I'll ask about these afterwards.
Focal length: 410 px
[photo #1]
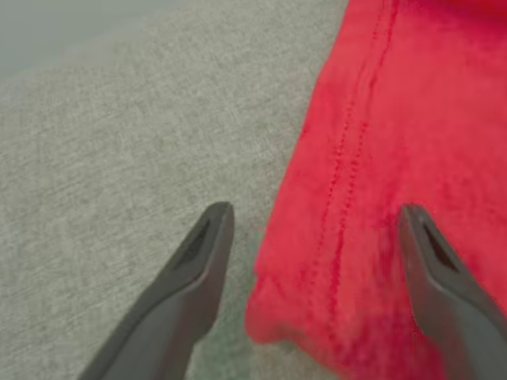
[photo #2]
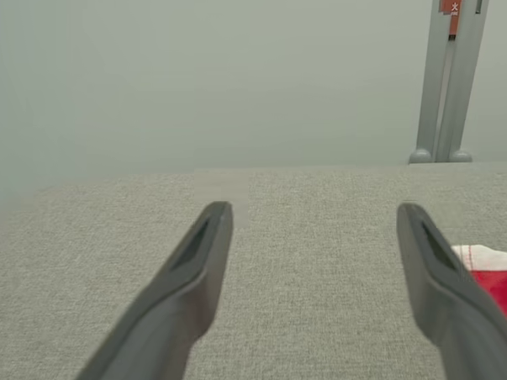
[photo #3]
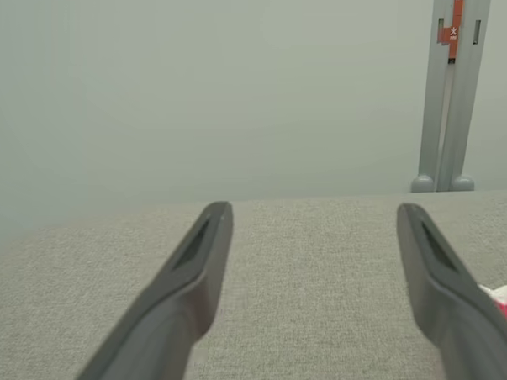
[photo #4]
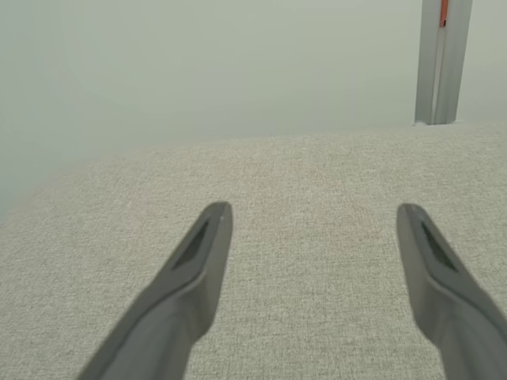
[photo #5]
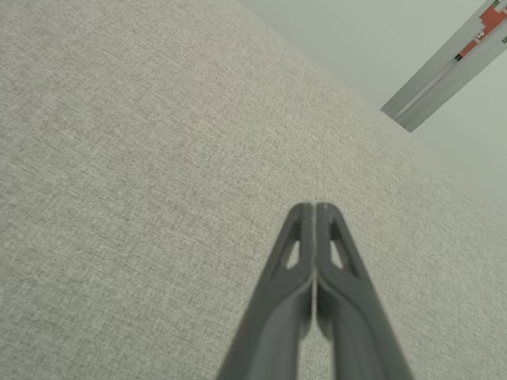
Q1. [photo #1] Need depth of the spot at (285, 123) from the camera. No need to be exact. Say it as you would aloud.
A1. One hundred forty millimetres

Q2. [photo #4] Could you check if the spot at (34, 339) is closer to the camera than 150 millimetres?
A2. Nope

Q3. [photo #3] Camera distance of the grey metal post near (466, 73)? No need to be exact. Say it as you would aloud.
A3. Six hundred sixteen millimetres

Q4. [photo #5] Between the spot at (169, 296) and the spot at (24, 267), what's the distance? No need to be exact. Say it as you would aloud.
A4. Fifty-nine millimetres

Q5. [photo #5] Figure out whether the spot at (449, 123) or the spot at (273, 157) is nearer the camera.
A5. The spot at (273, 157)

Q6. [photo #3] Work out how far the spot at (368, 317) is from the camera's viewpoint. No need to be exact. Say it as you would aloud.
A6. Two hundred sixty-three millimetres

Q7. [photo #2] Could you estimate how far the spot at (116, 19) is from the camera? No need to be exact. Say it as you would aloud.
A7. Six hundred fifty-four millimetres

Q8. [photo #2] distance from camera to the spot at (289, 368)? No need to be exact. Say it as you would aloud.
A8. Two hundred sixteen millimetres

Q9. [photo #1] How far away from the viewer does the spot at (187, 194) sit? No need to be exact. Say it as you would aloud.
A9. One hundred thirty-six millimetres

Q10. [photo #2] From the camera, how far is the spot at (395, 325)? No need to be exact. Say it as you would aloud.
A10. Two hundred twenty-eight millimetres

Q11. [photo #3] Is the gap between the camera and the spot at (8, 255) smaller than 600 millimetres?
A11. Yep

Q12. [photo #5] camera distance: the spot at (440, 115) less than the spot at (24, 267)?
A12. Nope

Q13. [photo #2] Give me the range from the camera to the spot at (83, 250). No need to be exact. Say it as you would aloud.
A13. Three hundred thirty-five millimetres

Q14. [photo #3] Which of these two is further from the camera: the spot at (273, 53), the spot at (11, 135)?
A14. The spot at (11, 135)

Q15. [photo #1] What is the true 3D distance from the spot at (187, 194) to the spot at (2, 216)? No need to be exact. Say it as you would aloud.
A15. Sixty-five millimetres

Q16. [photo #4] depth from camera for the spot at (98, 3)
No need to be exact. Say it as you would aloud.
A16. Seven hundred nineteen millimetres

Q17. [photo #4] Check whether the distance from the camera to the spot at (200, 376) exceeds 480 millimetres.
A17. Nope

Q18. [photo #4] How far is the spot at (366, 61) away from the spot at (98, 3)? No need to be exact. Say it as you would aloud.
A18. Four hundred sixty-four millimetres

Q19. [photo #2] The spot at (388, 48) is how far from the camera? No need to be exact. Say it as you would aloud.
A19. Six hundred twenty-five millimetres

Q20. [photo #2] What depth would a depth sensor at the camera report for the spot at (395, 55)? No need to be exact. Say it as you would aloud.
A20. Six hundred twenty-nine millimetres

